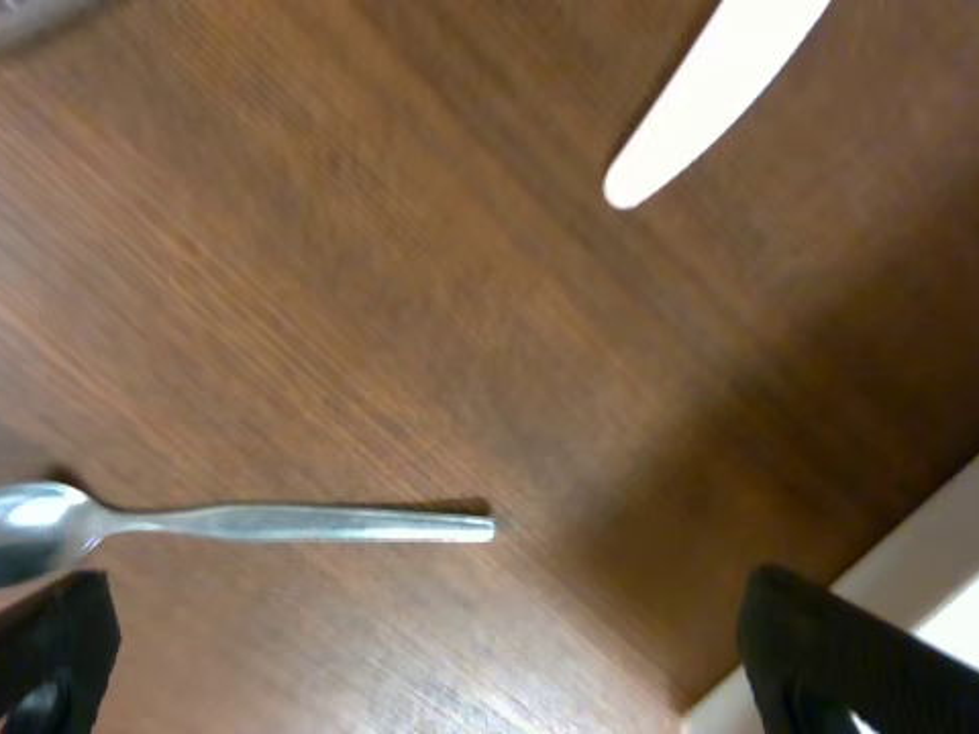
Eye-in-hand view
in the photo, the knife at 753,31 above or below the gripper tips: above
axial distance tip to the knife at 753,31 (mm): 102
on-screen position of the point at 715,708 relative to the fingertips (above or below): below
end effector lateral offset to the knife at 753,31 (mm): 76 right
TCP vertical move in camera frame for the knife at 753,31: up
